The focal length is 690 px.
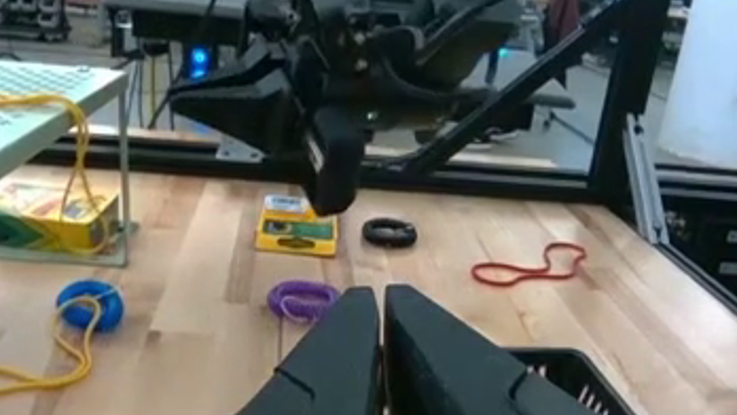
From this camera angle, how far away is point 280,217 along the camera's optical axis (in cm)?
65.5

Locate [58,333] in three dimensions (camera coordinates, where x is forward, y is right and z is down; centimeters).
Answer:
(43.2, -20.2, 8.2)

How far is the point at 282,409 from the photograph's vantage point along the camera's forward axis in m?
0.07

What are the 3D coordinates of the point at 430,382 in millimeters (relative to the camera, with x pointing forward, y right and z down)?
(80, 7, 20)

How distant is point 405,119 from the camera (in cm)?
48.6

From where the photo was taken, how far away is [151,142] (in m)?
0.81

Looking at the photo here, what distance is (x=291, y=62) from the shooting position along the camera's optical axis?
1.523 ft

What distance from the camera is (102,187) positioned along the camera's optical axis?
0.69 metres

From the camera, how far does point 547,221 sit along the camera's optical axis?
74.9cm

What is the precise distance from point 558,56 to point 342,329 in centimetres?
73.6

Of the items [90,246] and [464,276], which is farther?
[464,276]

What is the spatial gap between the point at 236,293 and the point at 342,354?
0.45 meters

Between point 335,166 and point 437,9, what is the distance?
12.8 centimetres

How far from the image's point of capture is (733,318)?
1.881 feet

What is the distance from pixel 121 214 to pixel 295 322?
8.63 inches

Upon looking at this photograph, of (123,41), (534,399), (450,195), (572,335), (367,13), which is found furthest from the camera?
(123,41)

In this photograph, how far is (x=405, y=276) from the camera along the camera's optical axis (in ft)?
1.90

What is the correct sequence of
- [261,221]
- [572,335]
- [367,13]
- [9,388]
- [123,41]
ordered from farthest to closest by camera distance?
1. [123,41]
2. [261,221]
3. [572,335]
4. [367,13]
5. [9,388]

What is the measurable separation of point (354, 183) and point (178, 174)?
1.267 ft

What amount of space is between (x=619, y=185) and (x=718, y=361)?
13.22 inches

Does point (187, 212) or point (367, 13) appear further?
point (187, 212)

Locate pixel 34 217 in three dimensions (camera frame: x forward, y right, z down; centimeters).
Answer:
(53.8, -27.1, 0.8)
